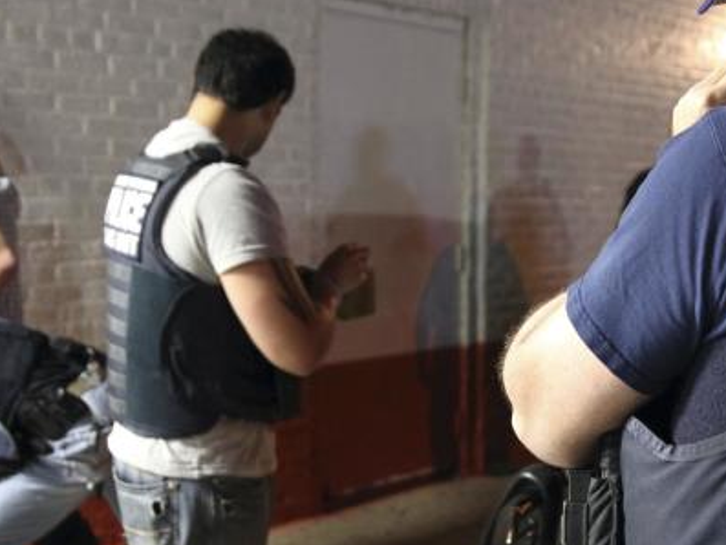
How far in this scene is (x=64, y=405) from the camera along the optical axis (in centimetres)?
392

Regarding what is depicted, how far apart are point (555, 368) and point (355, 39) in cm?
534

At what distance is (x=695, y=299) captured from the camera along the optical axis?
1.41m

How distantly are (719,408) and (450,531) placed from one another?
5083 millimetres

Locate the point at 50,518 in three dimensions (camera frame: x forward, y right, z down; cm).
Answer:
(402, -93, 74)

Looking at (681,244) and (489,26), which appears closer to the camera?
(681,244)

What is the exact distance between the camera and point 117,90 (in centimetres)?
570

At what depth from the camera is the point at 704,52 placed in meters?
9.46

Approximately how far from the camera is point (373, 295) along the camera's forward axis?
6886 millimetres

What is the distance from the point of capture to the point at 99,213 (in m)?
5.70

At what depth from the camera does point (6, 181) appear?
5.09m

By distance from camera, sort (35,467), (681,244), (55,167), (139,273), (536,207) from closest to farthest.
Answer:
(681,244) → (139,273) → (35,467) → (55,167) → (536,207)

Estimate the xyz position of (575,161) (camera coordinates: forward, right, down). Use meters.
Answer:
(8.23, 1.33, -0.69)

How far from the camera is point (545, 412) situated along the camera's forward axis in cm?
155

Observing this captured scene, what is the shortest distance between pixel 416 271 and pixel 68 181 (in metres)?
2.16

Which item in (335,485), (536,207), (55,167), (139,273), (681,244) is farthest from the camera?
(536,207)

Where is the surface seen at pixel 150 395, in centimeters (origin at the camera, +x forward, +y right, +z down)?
(305, -48, 28)

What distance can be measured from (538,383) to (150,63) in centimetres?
451

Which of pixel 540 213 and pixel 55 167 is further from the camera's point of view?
pixel 540 213

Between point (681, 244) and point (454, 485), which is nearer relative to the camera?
point (681, 244)

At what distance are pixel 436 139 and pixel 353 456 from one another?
1786mm

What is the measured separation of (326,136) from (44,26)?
1573mm

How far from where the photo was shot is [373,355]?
6838 millimetres
